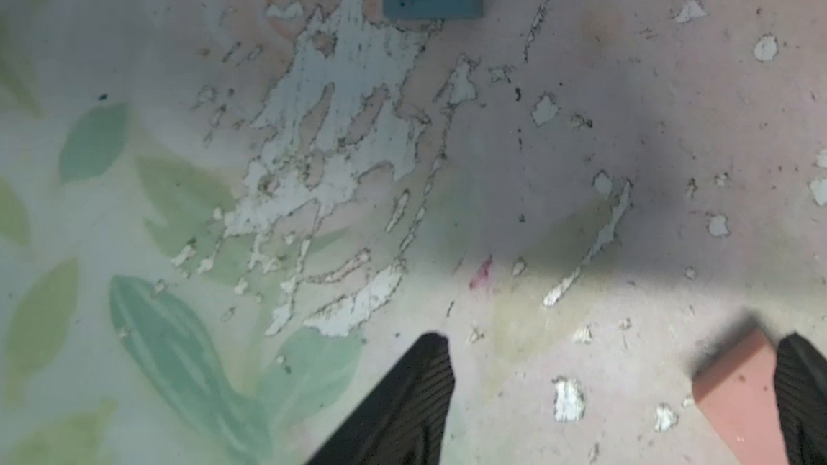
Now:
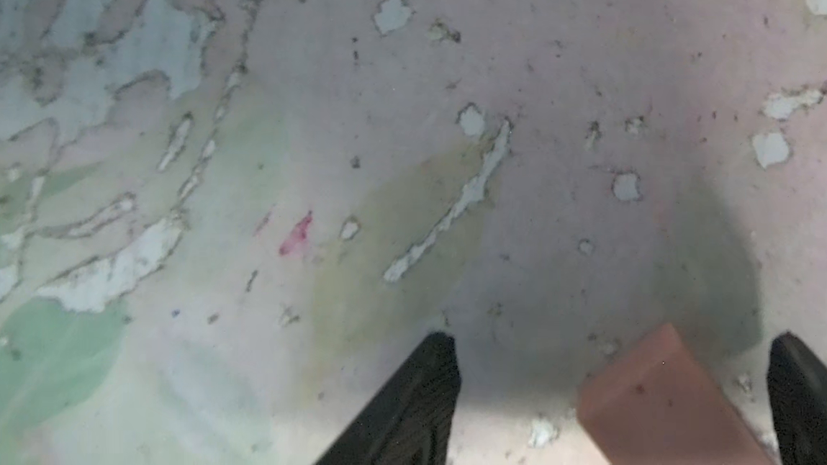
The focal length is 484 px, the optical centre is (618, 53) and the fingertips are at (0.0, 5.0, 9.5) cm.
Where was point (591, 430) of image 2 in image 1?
[706, 414]
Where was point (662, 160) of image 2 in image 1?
[743, 204]
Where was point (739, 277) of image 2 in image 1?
[809, 291]
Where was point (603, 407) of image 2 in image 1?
[714, 393]
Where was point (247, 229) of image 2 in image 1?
[446, 270]
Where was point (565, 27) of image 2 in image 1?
[666, 111]
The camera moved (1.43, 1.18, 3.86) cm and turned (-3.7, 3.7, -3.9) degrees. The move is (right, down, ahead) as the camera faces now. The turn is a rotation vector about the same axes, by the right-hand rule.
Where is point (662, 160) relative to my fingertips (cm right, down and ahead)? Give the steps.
In image 1: (743, 204)
Lens distortion: small
With the camera's turn undone = (743, 204) rotated by (3.7, -3.7, 3.9) degrees = (699, 175)
Parallax in x = 699 − 662 = 37 px
Pixels from centre = 699 − 618 = 81 px
Depth = (focal length × move right − pixels from centre × move ahead) ÷ parallax = (484 × 1.43 − 81 × 3.86) ÷ 37 = (692.12 − 312.66) ÷ 37 = 379.46 ÷ 37 = 10.3 cm
Right of the camera ≈ 0.9 cm
Down from the camera ≈ 2.1 cm
From the fingertips = (right, down, depth) − fingertips = (0.9, 2.1, 10.3) − (0.0, 5.0, 9.5) = (0.9, -2.9, 0.8) cm
Would the fingertips close on that exact spot? no
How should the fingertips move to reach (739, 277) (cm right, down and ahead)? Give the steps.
In image 1: (809, 291)
Lens distortion: small, but non-square pixels can throw off triangulation
Estimated depth ≈ 10.1 cm
Right of the camera ≈ 2.5 cm
Down from the camera ≈ 4.4 cm
From the fingertips = (right, down, depth) − fingertips = (2.5, 4.4, 10.1) − (0.0, 5.0, 9.5) = (2.5, -0.6, 0.6) cm
Would the fingertips close on that exact spot? maybe
